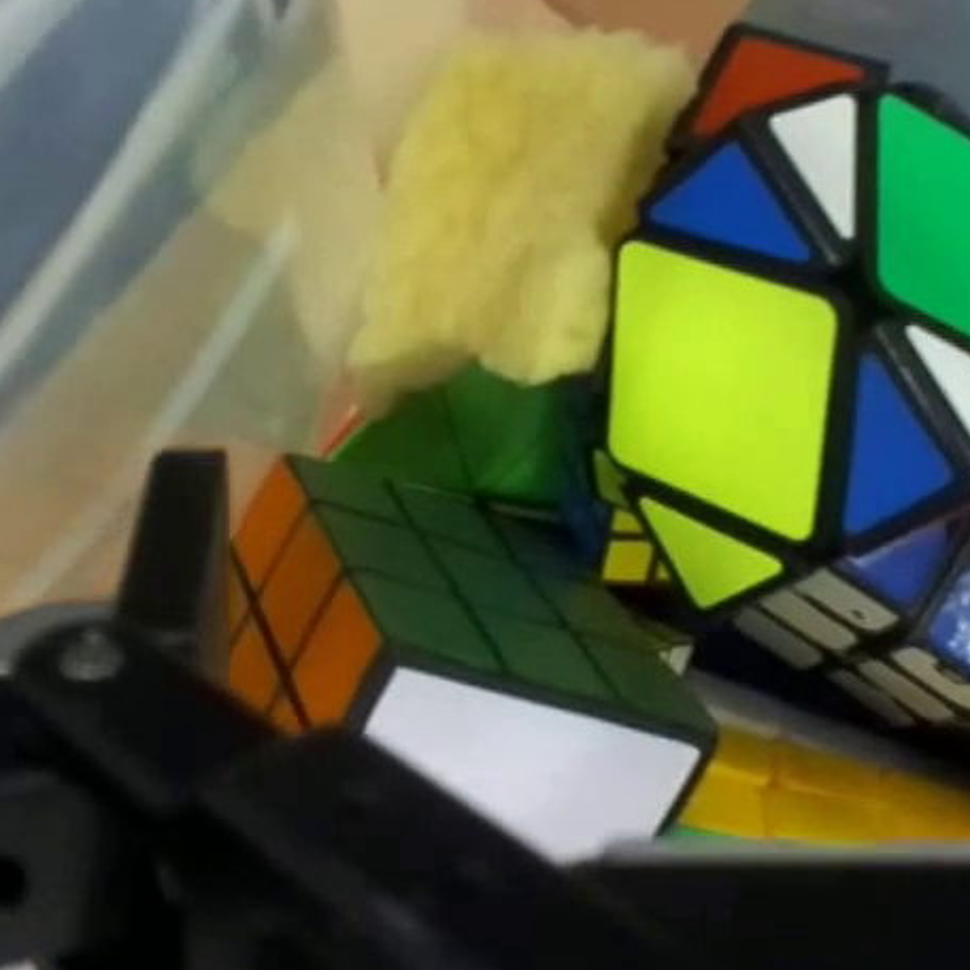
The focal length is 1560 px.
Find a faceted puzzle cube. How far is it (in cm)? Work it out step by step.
Position in the image: (881, 311)
Opposite edges: (692, 106), (957, 512)
Apparent size = √((957 − 692)² + (512 − 106)²) = 485 px
Actual size ≈ 6.3 cm
Distance from the camera = focal length × actual size ÷ apparent size = 1560 × 6.3 ÷ 485 = 20.3 cm
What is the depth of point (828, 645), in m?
0.27
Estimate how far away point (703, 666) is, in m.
0.30
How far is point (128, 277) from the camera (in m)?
0.14
